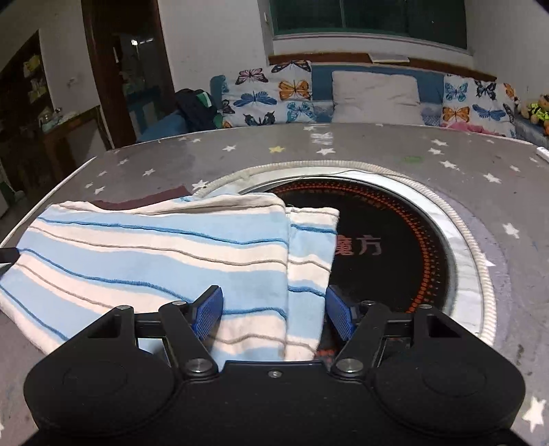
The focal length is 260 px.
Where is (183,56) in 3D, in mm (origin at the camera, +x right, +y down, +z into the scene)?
(-718, -1342, 1574)

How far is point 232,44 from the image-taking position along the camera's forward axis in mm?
1509

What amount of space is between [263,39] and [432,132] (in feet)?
5.470

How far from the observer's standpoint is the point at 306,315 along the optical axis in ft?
0.505

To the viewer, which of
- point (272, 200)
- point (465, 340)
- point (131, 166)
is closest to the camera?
point (465, 340)

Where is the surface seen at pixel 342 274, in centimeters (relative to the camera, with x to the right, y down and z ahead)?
(5.0, 3.4, 18.6)

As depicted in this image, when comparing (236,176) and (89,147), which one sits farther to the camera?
(89,147)

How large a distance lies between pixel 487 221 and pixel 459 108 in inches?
65.64

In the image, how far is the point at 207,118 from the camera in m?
1.284

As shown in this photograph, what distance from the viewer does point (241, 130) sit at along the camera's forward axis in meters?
0.472

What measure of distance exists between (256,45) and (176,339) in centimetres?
198.5

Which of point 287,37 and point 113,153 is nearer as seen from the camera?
point 113,153

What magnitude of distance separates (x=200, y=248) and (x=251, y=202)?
0.068m

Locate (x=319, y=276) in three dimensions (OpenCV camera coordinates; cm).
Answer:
(3.2, 3.4, 18.1)

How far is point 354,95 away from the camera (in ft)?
4.629

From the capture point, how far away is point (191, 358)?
60 mm

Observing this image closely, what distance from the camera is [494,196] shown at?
9.14 inches

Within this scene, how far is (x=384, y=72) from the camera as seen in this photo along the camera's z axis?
138.7 cm

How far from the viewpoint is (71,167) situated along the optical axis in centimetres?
225.1

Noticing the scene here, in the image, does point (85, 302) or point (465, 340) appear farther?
point (85, 302)

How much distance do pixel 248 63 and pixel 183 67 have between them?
0.527m

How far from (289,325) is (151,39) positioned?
4.272 meters

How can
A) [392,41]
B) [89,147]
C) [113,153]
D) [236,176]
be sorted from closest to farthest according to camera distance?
[236,176], [113,153], [392,41], [89,147]
